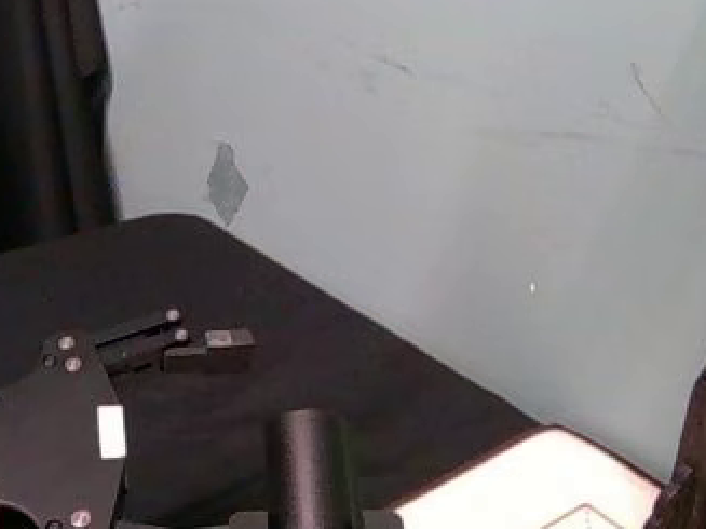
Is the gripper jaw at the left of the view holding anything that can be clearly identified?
No, nothing clearly identifiable can be seen held in it.

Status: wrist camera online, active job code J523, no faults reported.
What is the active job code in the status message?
J523

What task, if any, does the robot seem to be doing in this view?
No clear task can be made out, though a gripper is positioned over a dark-covered surface.

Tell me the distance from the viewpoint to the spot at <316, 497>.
15.9 centimeters.

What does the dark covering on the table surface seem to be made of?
Black cloth or fabric

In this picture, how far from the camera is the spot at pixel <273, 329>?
58.1 centimeters.

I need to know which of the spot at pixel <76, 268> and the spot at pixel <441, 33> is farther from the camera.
The spot at pixel <76, 268>.

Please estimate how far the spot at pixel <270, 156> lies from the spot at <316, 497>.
53.6 centimeters.

